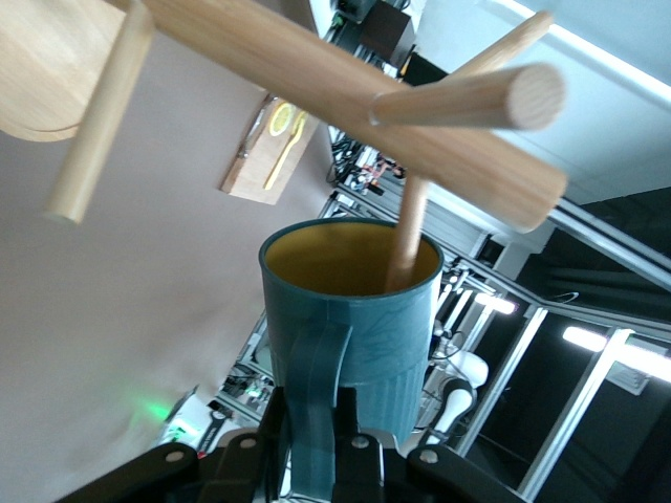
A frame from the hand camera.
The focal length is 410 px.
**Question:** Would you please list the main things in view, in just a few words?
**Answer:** Mug, wooden rack, board with yellow items, robot arm, gripper.

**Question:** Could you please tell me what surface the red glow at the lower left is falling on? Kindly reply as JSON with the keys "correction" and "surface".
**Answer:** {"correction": "The glow is green, not red", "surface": "grey tabletop"}

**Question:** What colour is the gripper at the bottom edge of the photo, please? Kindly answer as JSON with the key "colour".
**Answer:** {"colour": "black"}

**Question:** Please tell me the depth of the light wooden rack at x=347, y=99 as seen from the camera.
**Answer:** It's roughly 13.5cm from the lens.

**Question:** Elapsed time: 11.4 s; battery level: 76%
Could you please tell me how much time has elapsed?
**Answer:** The elapsed time is 11.4 s.

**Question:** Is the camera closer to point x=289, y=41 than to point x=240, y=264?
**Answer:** yes

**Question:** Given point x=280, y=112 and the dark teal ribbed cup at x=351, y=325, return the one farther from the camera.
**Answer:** Point x=280, y=112, by depth.

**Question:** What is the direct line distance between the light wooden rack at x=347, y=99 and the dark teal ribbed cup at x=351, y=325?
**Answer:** 7.7cm

